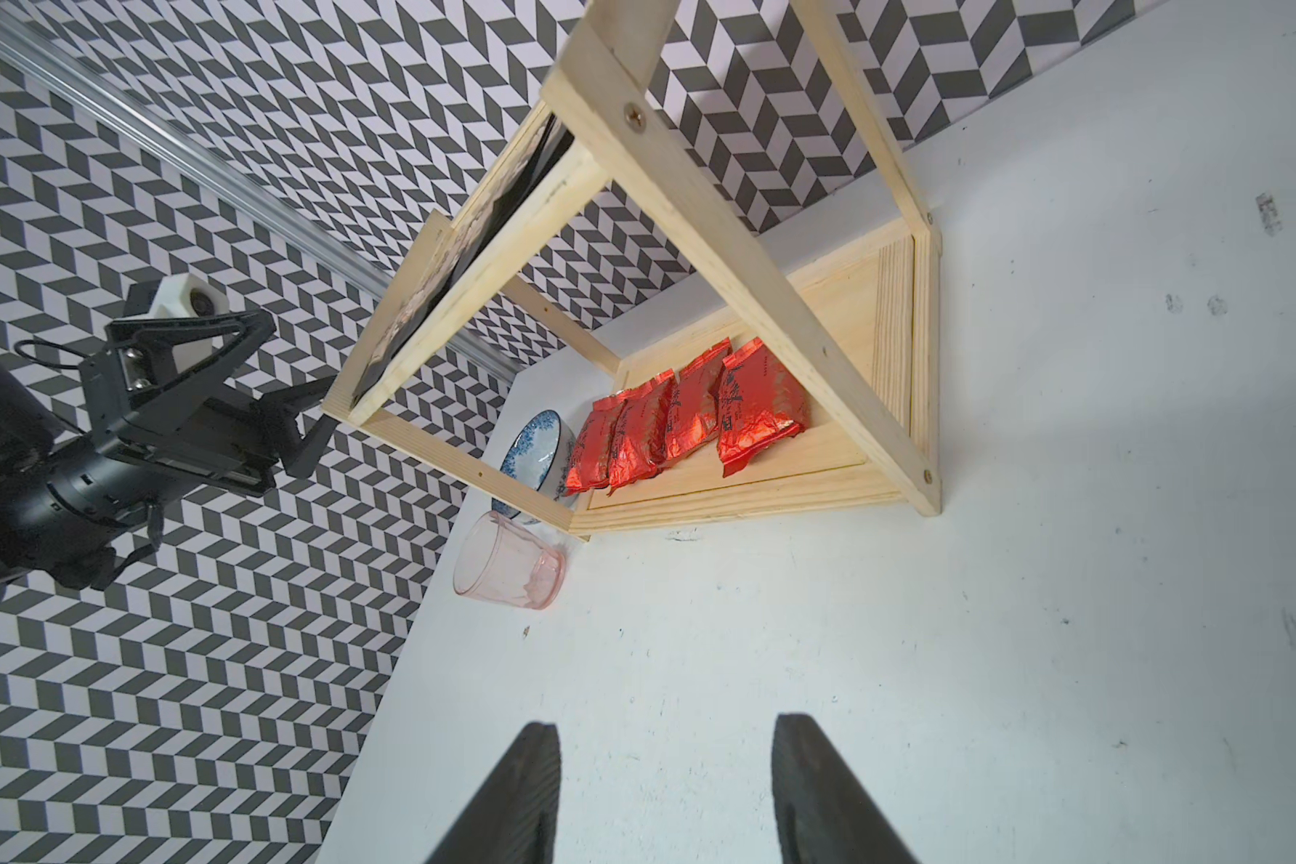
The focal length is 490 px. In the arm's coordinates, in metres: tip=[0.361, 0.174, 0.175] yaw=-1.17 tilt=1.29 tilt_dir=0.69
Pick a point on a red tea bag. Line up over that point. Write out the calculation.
Red tea bag: at (586, 477)
Going straight down, the gripper lands at: (937, 818)
Offset right in the image ≈ -0.179 m
Offset up in the image ≈ 0.228 m
Image right, in the arm's axes = (cos(yaw), sin(yaw)) = (cos(-1.17), sin(-1.17)) = (0.390, -0.921)
Image up, in the arm's axes = (-sin(yaw), cos(yaw)) = (0.921, 0.390)
Move = offset right × image right + offset up × image up = -0.179 × (0.390, -0.921) + 0.228 × (0.921, 0.390) = (0.140, 0.254) m
New position = tip + move = (0.361, 0.174) + (0.140, 0.254) = (0.501, 0.428) m
Length of the move = √(0.140² + 0.254²) = 0.290 m
Already lined up (within 0.02 m)? 0.290 ≥ 0.02, so no
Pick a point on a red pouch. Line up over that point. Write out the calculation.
Red pouch: at (766, 413)
Going straight down, the gripper lands at: (937, 818)
Offset right in the image ≈ -0.011 m
Offset up in the image ≈ 0.179 m
Image right, in the arm's axes = (cos(yaw), sin(yaw)) = (cos(-1.17), sin(-1.17)) = (0.390, -0.921)
Image up, in the arm's axes = (-sin(yaw), cos(yaw)) = (0.921, 0.390)
Move = offset right × image right + offset up × image up = -0.011 × (0.390, -0.921) + 0.179 × (0.921, 0.390) = (0.161, 0.080) m
New position = tip + move = (0.361, 0.174) + (0.161, 0.080) = (0.522, 0.254) m
Length of the move = √(0.161² + 0.080²) = 0.180 m
Already lined up (within 0.02 m)? 0.180 ≥ 0.02, so no
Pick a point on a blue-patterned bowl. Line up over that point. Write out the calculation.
Blue-patterned bowl: at (537, 458)
Going straight down, the gripper lands at: (937, 818)
Offset right in the image ≈ -0.266 m
Offset up in the image ≈ 0.298 m
Image right, in the arm's axes = (cos(yaw), sin(yaw)) = (cos(-1.17), sin(-1.17)) = (0.390, -0.921)
Image up, in the arm's axes = (-sin(yaw), cos(yaw)) = (0.921, 0.390)
Move = offset right × image right + offset up × image up = -0.266 × (0.390, -0.921) + 0.298 × (0.921, 0.390) = (0.171, 0.361) m
New position = tip + move = (0.361, 0.174) + (0.171, 0.361) = (0.532, 0.535) m
Length of the move = √(0.171² + 0.361²) = 0.399 m
Already lined up (within 0.02 m)? 0.399 ≥ 0.02, so no
